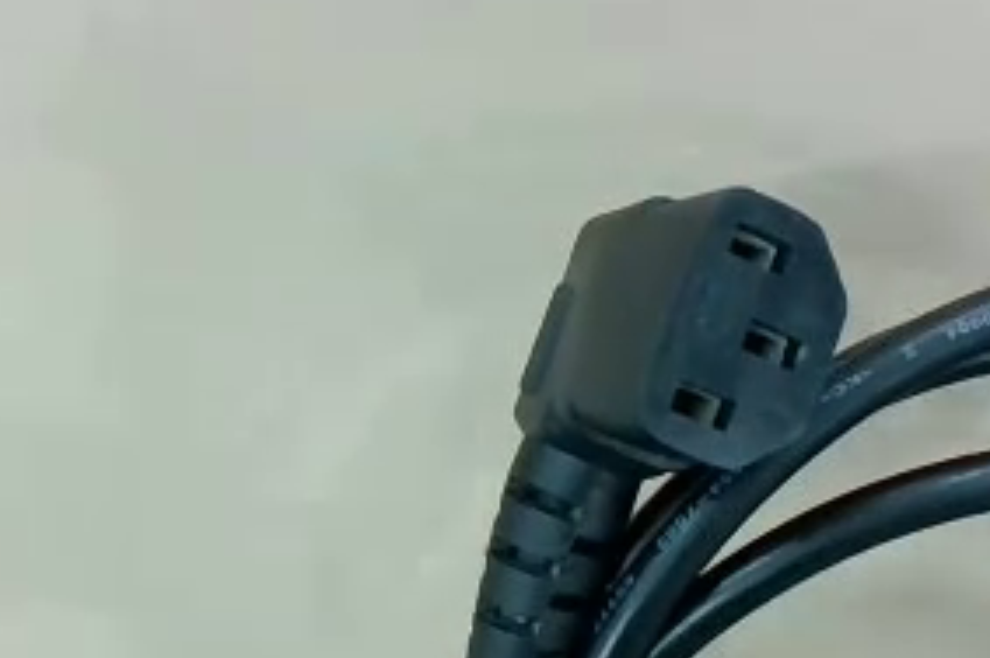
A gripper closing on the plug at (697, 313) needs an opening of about three centimetres.
